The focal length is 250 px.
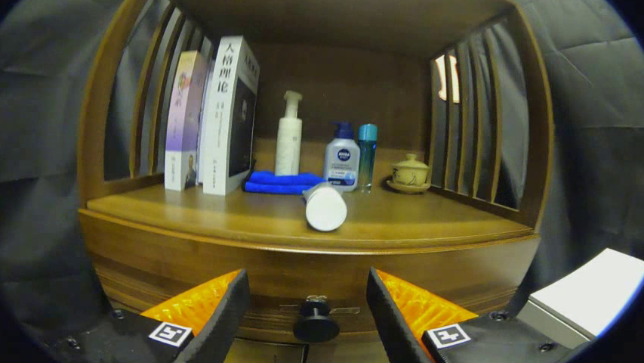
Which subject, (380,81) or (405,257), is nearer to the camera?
(405,257)

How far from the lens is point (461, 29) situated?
0.331 meters

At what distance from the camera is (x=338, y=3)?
12.69 inches

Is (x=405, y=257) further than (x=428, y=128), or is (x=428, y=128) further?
(x=428, y=128)

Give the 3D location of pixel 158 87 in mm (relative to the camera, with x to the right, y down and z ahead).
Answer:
(-264, -174, 309)

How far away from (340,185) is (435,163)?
0.255 metres

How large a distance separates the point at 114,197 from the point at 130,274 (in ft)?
0.396

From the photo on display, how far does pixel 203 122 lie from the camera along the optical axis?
36.6 centimetres

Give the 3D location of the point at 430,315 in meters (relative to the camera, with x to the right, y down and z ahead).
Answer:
(0.051, 0.071, 0.090)

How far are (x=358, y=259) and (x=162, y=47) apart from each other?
44.5 centimetres

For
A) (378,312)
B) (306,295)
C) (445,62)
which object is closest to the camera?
(378,312)

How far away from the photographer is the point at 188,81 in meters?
0.299

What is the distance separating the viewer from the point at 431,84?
0.527 metres

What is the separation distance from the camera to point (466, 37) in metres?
0.354

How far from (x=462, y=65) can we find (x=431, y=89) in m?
0.139

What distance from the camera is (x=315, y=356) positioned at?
191 millimetres

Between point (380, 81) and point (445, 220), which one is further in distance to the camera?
point (380, 81)

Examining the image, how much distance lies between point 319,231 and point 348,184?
229 mm

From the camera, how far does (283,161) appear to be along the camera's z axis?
424 millimetres

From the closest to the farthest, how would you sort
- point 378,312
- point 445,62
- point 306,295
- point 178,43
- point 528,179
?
point 378,312, point 306,295, point 528,179, point 178,43, point 445,62

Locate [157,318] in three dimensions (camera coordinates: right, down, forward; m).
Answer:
(-0.072, 0.070, 0.074)

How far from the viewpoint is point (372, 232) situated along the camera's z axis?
0.748ft

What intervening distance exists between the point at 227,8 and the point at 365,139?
0.400 m
